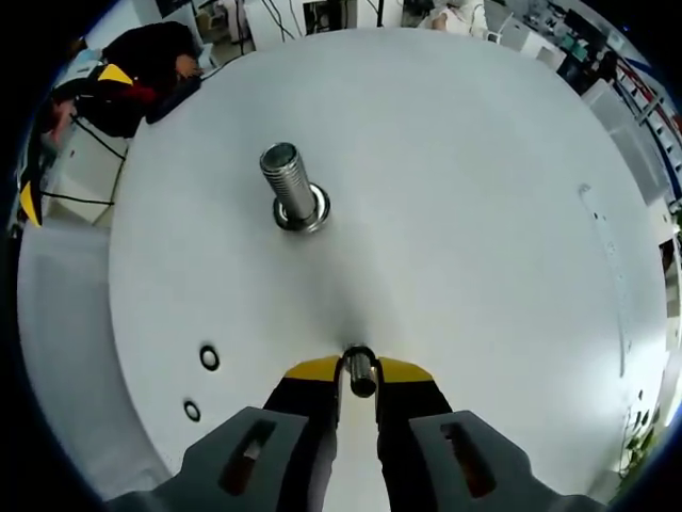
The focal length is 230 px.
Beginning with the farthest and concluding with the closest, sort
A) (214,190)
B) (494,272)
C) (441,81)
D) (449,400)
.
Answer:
(441,81) → (214,190) → (494,272) → (449,400)

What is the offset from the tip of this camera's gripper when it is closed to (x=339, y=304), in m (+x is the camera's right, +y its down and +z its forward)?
(-0.010, -0.034, 0.014)

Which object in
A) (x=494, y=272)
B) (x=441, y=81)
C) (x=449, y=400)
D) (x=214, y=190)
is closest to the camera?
(x=449, y=400)

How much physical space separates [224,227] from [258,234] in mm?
32

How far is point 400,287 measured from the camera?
14.1 cm

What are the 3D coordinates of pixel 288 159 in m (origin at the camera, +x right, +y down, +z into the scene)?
(-0.026, -0.044, 0.089)

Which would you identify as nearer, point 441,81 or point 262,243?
point 262,243

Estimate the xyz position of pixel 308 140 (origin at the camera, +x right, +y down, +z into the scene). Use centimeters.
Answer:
(-3.5, -10.4, 17.4)

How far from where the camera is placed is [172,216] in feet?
0.526

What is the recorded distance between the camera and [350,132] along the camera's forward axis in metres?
0.175

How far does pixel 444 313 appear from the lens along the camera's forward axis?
0.447ft

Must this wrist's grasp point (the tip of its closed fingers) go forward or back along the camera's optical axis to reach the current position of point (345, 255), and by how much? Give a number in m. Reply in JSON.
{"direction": "forward", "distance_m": 0.022}

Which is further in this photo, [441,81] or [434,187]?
[441,81]

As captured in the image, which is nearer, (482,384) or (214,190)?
(482,384)

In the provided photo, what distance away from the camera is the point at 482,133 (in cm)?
17.7

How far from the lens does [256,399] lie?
0.123m

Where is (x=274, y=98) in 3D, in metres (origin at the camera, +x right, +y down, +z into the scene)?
(-0.083, -0.179, 0.194)

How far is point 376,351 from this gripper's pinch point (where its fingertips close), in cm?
1.5

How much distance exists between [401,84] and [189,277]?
11.33 inches

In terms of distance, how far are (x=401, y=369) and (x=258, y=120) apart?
0.794ft

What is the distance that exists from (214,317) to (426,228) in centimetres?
16.3

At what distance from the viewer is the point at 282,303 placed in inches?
5.52

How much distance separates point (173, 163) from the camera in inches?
7.00

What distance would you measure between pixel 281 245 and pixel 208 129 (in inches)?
7.17

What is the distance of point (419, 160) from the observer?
0.546 ft

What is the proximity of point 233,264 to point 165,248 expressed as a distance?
0.270ft

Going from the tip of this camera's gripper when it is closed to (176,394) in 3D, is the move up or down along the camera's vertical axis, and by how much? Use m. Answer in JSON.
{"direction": "down", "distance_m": 0.049}
